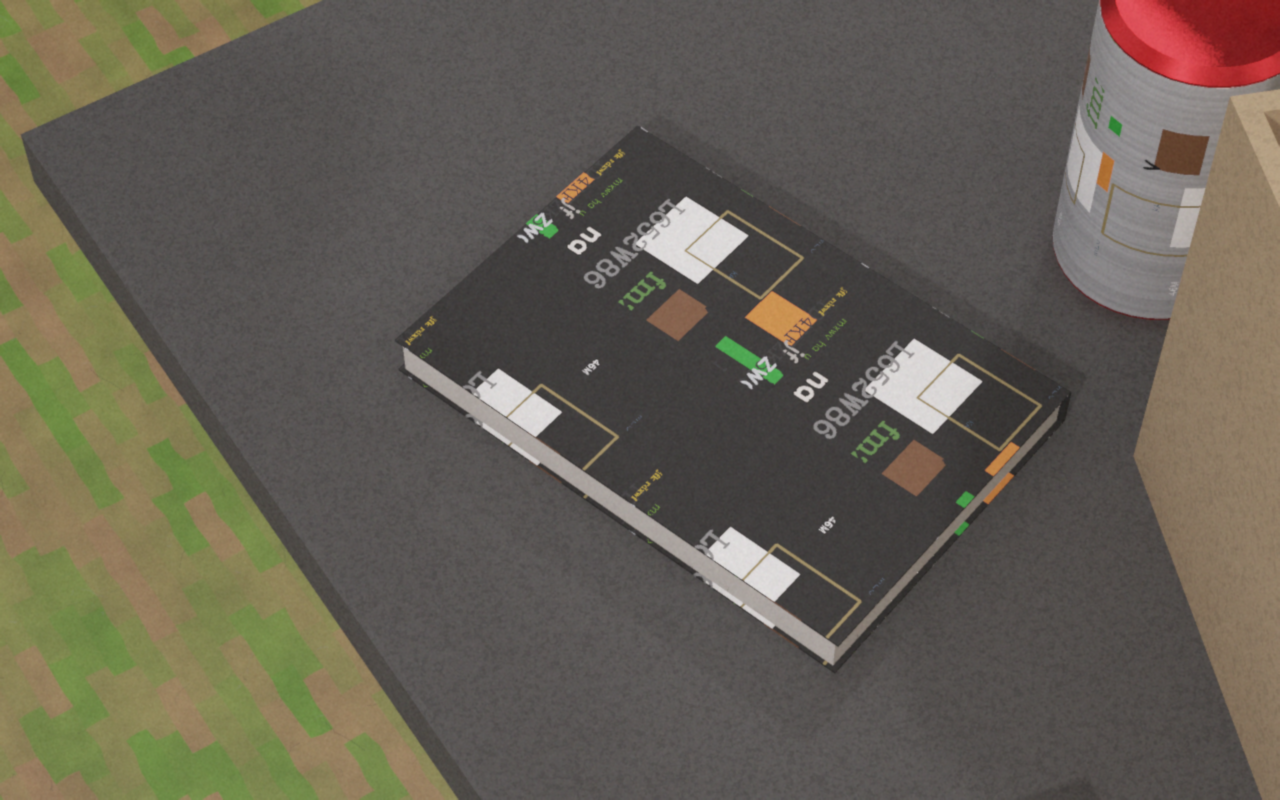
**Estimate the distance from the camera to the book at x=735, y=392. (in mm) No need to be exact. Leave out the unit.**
827

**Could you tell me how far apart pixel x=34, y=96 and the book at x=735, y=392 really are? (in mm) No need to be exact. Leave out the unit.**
1463

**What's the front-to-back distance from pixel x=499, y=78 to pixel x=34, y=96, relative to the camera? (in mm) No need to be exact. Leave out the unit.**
1226

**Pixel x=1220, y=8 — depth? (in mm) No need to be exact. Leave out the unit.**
784

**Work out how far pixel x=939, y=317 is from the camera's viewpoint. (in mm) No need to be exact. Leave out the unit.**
846

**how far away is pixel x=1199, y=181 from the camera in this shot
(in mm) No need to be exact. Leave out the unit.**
805

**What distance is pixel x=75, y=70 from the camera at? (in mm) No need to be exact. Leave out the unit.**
2179

